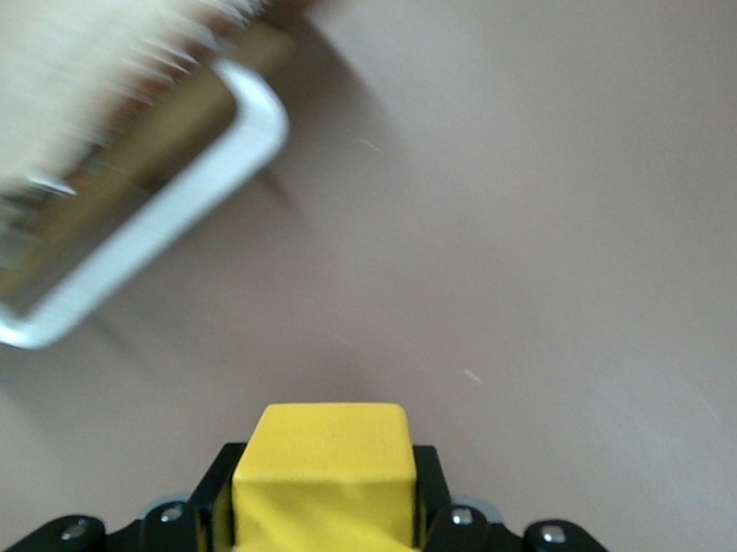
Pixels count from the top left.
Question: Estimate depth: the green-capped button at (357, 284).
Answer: no green-capped button in this image

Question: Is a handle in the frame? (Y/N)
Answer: Y

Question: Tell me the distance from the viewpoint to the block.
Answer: 12.7 centimeters

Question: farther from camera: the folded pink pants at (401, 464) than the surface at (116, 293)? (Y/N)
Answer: not in the image

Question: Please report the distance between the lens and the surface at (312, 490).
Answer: 12.7 centimeters

